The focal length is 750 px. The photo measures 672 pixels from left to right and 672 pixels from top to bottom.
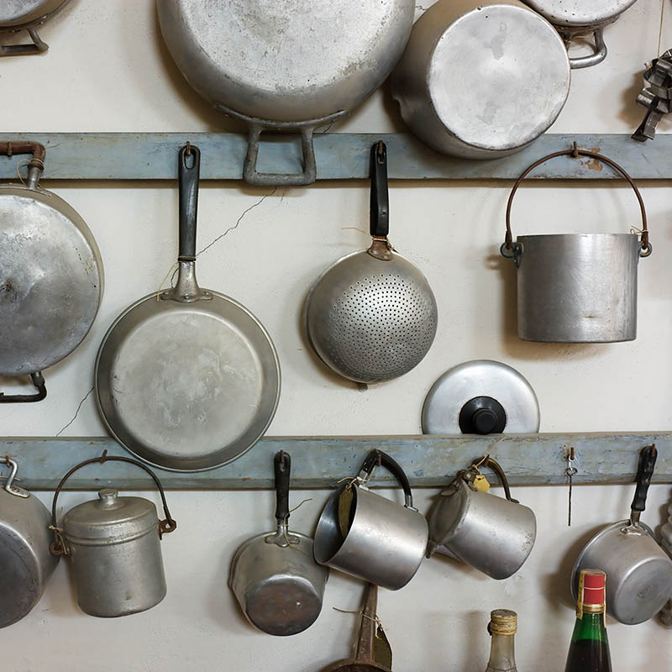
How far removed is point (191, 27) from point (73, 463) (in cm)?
68

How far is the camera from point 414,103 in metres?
1.12

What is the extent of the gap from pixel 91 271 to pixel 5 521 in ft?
1.28

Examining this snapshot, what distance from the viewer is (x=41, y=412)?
4.03ft

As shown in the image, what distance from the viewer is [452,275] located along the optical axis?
126 centimetres

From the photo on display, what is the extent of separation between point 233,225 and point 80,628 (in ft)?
2.36

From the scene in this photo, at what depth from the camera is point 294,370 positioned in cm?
124

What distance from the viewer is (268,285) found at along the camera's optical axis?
124 cm

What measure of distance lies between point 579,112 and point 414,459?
629 mm

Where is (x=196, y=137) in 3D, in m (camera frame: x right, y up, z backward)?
(-0.21, 0.31, -1.16)

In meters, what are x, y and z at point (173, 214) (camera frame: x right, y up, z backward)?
(-0.26, 0.20, -1.21)

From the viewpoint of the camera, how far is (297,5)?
3.41 ft

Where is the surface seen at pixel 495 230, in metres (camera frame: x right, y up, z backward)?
(0.27, 0.18, -1.25)

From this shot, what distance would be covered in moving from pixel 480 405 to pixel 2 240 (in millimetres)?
778

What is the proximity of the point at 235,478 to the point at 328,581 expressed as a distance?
248 millimetres

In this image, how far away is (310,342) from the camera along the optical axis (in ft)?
4.00

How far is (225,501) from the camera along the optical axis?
1.25 m

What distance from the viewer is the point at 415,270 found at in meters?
1.18
